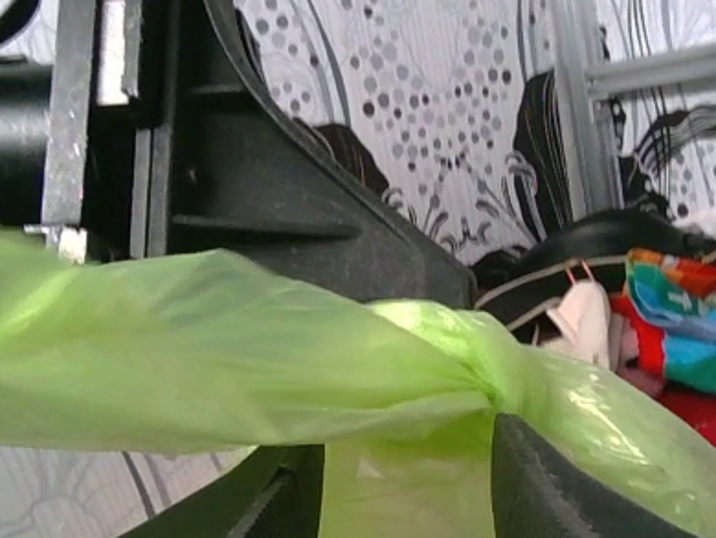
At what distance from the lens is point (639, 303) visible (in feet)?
2.052

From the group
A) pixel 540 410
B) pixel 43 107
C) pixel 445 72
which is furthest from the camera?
pixel 445 72

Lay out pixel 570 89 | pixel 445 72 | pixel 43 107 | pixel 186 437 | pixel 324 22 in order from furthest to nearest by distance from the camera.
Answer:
1. pixel 570 89
2. pixel 445 72
3. pixel 324 22
4. pixel 43 107
5. pixel 186 437

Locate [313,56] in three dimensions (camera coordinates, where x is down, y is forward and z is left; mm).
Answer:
(-203, 712, 42)

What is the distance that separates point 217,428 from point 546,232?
802 millimetres

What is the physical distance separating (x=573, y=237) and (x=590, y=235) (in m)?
0.018

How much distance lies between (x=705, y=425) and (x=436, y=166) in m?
0.397

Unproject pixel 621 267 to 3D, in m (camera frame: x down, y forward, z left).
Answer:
(-0.002, 0.674, -0.254)

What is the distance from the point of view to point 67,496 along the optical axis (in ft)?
2.126

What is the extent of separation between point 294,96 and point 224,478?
2.092ft

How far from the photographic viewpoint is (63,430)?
0.122 meters

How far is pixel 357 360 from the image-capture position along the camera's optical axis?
134 millimetres

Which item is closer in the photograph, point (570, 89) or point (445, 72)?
point (445, 72)

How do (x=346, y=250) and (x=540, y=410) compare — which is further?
(x=346, y=250)

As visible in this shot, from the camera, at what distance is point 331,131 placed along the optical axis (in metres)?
0.731

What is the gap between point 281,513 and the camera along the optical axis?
9.9 centimetres

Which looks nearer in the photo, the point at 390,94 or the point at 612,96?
the point at 390,94

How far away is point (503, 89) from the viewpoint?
2.694 feet

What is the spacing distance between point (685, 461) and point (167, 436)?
10.4cm

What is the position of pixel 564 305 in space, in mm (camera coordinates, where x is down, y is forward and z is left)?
(35, 658, -194)

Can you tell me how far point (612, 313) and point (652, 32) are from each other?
1.052 ft

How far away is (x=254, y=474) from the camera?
105 millimetres

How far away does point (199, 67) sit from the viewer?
214 mm
